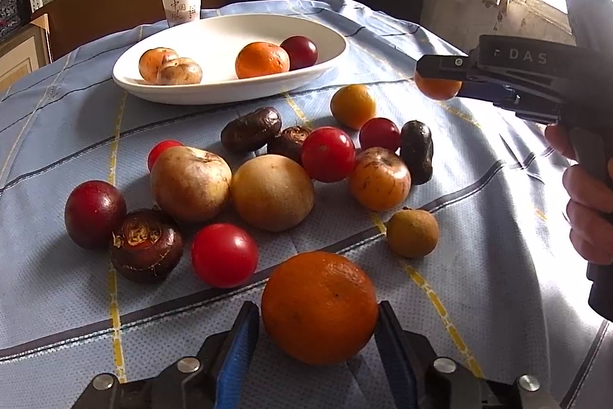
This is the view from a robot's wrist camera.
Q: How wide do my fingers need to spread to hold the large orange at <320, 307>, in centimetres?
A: about 4.5 cm
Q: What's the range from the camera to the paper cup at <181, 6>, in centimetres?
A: about 32.8 cm
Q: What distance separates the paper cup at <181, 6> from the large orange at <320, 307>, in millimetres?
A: about 500 mm
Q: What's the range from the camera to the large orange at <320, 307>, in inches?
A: about 4.0 in
